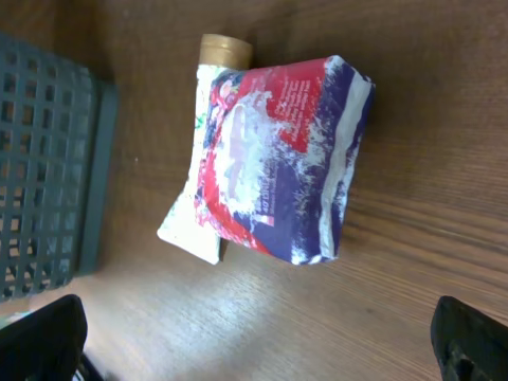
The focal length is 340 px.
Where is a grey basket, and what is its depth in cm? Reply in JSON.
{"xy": [18, 107], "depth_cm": 43.0}
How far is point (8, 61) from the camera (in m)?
0.416
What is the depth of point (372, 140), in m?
0.242
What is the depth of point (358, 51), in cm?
25.3
